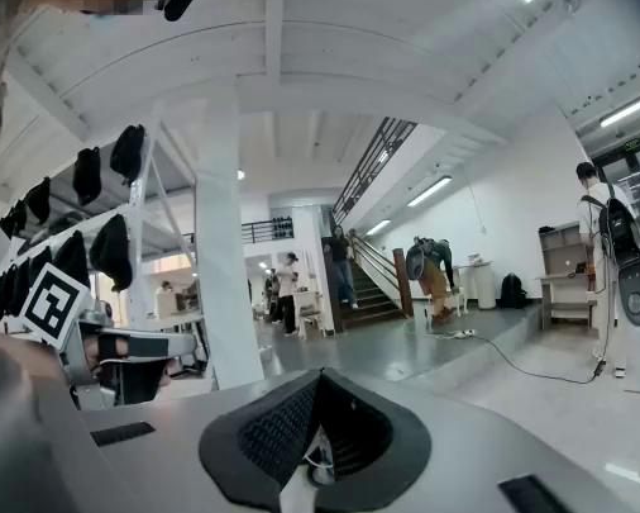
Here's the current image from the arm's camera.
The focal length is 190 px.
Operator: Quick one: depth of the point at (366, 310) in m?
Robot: ~3.35 m
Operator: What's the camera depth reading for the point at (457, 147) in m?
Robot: ~2.45 m
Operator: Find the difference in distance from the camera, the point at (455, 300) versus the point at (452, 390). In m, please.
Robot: ~1.39 m
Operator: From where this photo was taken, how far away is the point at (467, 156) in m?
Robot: ~2.66 m
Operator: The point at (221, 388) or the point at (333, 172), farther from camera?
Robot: the point at (333, 172)
